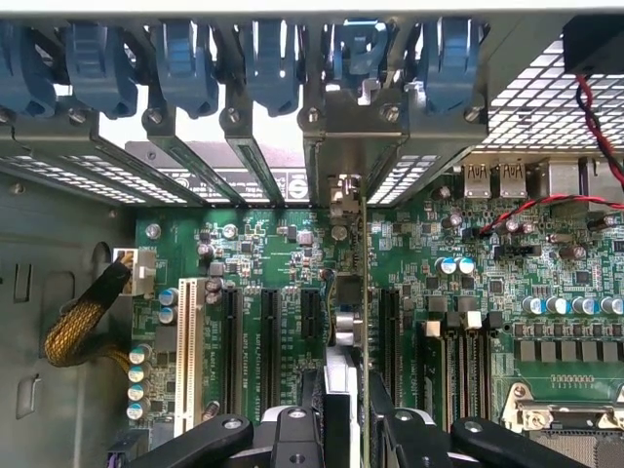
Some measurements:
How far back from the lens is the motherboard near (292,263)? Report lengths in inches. It's about 8.1 in away.
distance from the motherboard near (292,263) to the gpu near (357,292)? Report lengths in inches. 2.8 in or so.
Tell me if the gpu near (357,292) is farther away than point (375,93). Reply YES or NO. YES
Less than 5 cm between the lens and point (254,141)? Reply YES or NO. NO
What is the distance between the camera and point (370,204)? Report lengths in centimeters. About 19.4 cm from the camera.
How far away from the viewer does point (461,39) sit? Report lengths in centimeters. About 8.2 cm from the camera.
